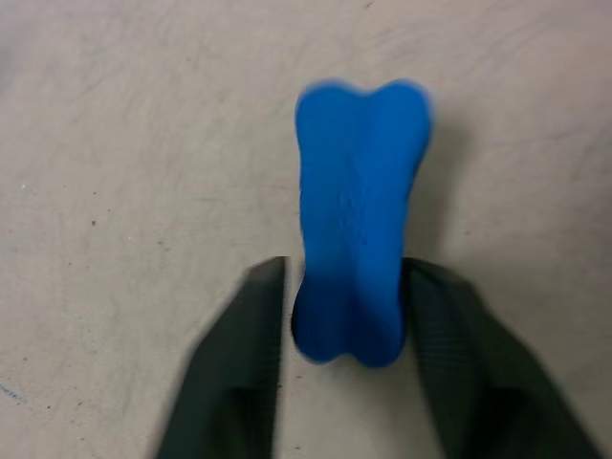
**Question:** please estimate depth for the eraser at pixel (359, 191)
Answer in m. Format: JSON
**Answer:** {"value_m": 0.087}

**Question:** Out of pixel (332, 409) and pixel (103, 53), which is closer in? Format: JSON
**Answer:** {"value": "pixel (332, 409)"}

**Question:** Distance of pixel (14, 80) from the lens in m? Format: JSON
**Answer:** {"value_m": 0.151}

